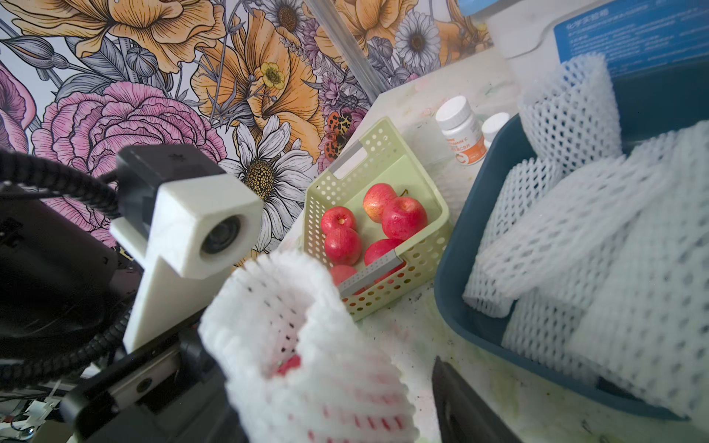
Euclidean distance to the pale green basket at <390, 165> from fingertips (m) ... 0.441
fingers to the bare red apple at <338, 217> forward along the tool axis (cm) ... 33.0
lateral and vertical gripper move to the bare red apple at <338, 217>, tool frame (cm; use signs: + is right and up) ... -2.0, -8.4
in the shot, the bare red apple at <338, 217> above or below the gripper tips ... above
